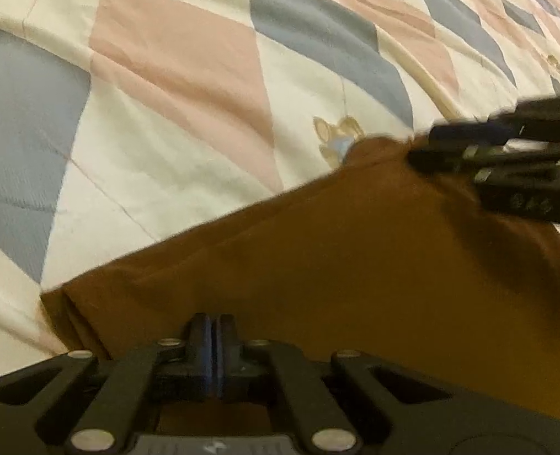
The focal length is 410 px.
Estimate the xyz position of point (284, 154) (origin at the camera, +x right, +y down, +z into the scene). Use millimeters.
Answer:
(3, -42, 241)

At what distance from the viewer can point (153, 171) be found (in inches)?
8.01

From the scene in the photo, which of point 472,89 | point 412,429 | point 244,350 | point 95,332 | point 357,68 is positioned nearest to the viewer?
point 412,429

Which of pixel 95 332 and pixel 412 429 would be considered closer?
pixel 412 429

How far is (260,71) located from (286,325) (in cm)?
17.5

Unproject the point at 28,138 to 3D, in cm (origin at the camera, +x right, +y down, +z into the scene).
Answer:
(-12.8, -4.7, 18.4)

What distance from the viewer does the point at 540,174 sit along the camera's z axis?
0.148 meters

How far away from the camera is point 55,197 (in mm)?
176

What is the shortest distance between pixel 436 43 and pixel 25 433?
45.9 centimetres

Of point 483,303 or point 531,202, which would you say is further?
point 483,303

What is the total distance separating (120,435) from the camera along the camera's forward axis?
5.8 centimetres

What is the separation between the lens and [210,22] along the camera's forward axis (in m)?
0.270

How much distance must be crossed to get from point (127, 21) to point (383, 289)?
0.237 metres

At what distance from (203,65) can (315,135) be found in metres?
0.084

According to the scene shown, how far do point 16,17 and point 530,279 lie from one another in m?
0.364

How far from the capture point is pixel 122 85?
0.727 ft

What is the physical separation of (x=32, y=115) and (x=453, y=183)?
23.6 cm

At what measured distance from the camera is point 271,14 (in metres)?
0.295

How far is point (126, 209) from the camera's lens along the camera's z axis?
0.618 ft

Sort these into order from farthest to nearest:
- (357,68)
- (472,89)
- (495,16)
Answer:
(495,16) → (472,89) → (357,68)

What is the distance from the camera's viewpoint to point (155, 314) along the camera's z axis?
0.481ft

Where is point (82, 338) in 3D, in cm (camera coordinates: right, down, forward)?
(-7.3, 4.2, 14.0)
